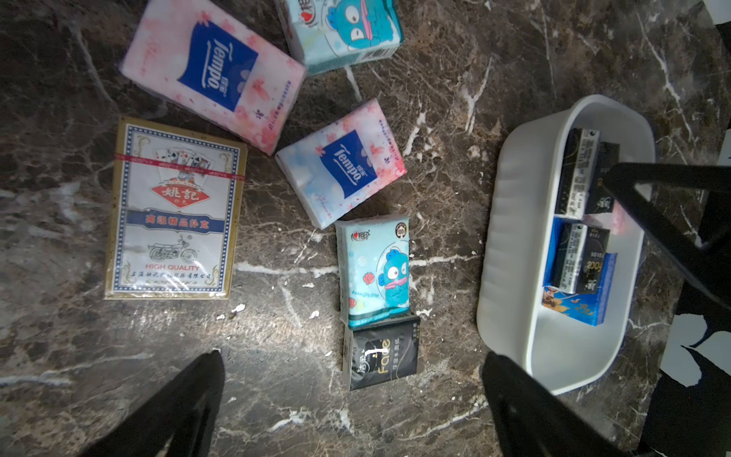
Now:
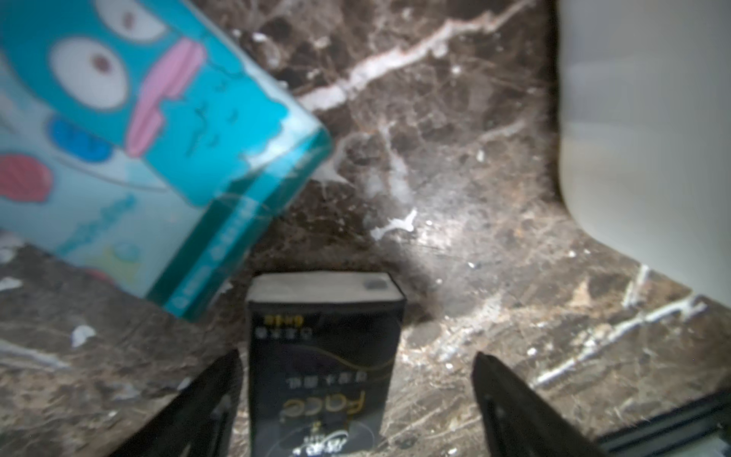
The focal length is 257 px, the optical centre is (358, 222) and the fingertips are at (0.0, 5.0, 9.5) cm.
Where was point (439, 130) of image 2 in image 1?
[446, 284]
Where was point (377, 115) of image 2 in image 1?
[431, 273]
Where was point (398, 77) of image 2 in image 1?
[440, 264]
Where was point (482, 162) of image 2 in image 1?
[455, 299]
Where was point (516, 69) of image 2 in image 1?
[470, 273]
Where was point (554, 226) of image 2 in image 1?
[471, 334]
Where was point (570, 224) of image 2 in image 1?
[477, 335]
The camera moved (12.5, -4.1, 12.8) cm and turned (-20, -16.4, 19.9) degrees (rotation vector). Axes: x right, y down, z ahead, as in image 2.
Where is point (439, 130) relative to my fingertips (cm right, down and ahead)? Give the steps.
Same point in image 1: (446, 284)
Lens distortion: small
Corrected for the turn = (446, 284) rotated by (20, 16.4, -19.9) degrees = (542, 143)
Parallax in x = 542 − 439 = 103 px
Pixels from centre = 542 − 358 = 184 px
Depth = (focal length × move right − pixels from centre × move ahead) ÷ parallax = (257 × 12.5 − 184 × 12.8) ÷ 103 = (3212.5 − 2355.2) ÷ 103 = 857.3 ÷ 103 = 8.3 cm
Right of the camera ≈ 2.6 cm
Down from the camera ≈ -2.8 cm
Offset = (right, down, depth) − fingertips = (2.6, -2.8, 8.3) − (0.0, 5.0, 9.5) = (2.6, -7.8, -1.2) cm
Between the fingers? no
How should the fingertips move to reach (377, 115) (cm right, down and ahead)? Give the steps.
Same point in image 1: (431, 273)
Lens distortion: small
Corrected for the turn = (431, 273) rotated by (20, 16.4, -19.9) degrees = (520, 138)
Parallax in x = 520 − 377 = 143 px
Pixels from centre = 520 − 358 = 162 px
Depth = (focal length × move right − pixels from centre × move ahead) ÷ parallax = (257 × 12.5 − 162 × 12.8) ÷ 143 = (3212.5 − 2073.6) ÷ 143 = 1138.9 ÷ 143 = 8.0 cm
Right of the camera ≈ 0.6 cm
Down from the camera ≈ -3.1 cm
Offset = (right, down, depth) − fingertips = (0.6, -3.1, 8.0) − (0.0, 5.0, 9.5) = (0.6, -8.1, -1.5) cm
Between the fingers? no
